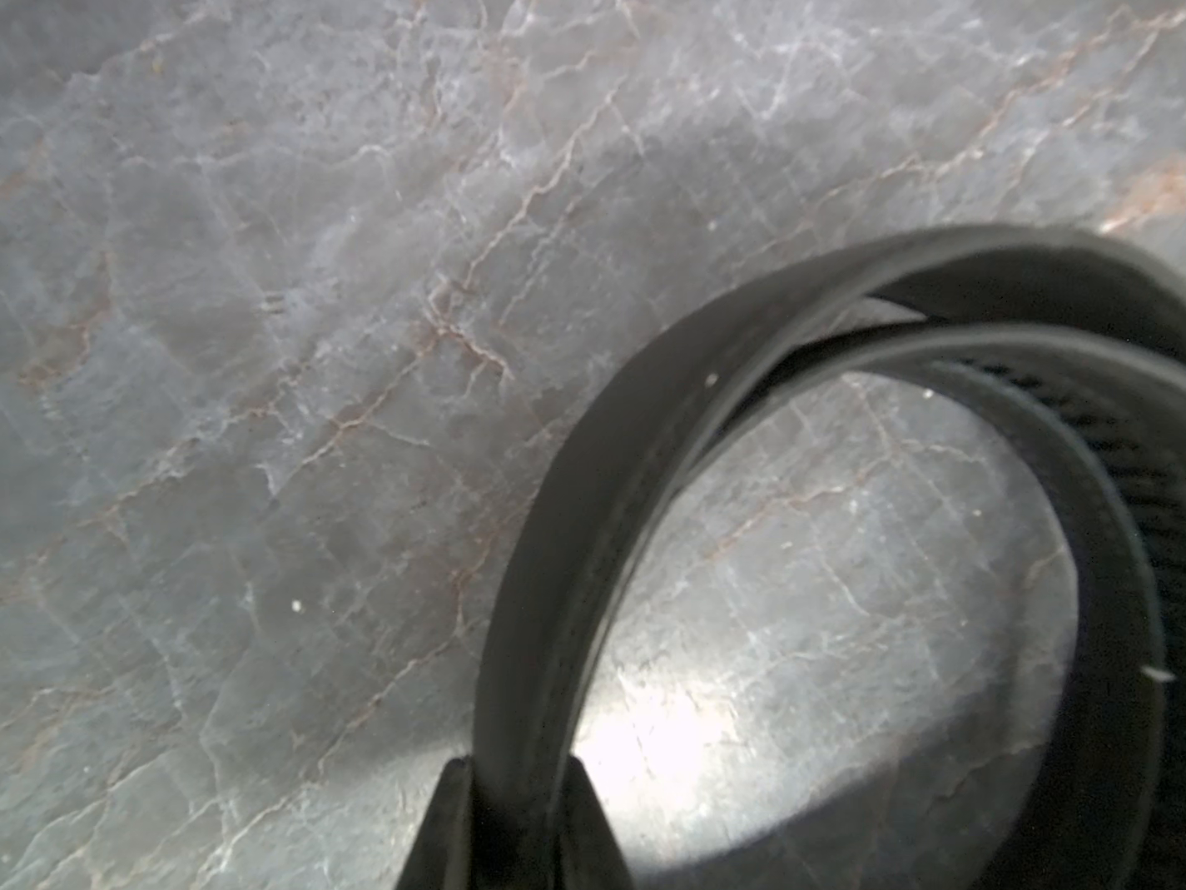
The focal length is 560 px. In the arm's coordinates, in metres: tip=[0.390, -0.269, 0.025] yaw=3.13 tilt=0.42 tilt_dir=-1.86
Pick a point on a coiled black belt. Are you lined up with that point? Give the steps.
Coiled black belt: pixel (1157, 849)
Where the gripper would land: (511, 778)
Gap right in the picture ≈ 0.152 m
Gap up in the picture ≈ -0.036 m
Picture right, in the arm's axes = (cos(yaw), sin(yaw)) = (cos(3.13), sin(3.13)) = (-1.000, 0.012)
Picture up, in the arm's axes = (-sin(yaw), cos(yaw)) = (-0.012, -1.000)
Move = gap right × picture right + gap up × picture up = 0.152 × (-1.000, 0.012) + (-0.036) × (-0.012, -1.000) = (-0.152, 0.038) m
New position = tip + move = (0.390, -0.269) + (-0.152, 0.038) = (0.238, -0.231) m
Length of the move = √((-0.152)² + 0.038²) = 0.157 m
Lined up (within 0.02 m)? 0.157 ≥ 0.02, so no
